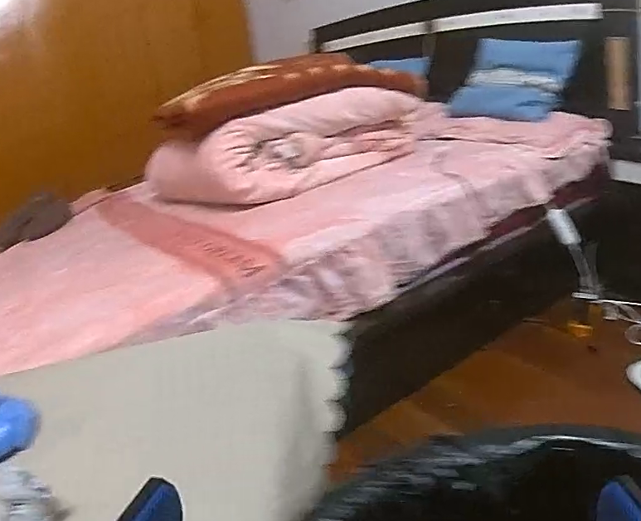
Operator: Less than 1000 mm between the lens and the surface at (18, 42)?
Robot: No
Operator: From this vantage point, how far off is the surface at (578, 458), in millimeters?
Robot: Approximately 257 mm
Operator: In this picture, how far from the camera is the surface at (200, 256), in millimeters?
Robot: Approximately 1006 mm
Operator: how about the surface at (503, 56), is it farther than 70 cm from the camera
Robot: Yes
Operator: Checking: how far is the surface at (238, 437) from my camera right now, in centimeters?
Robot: Approximately 38.1 cm
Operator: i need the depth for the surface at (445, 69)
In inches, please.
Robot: Approximately 80.0 in
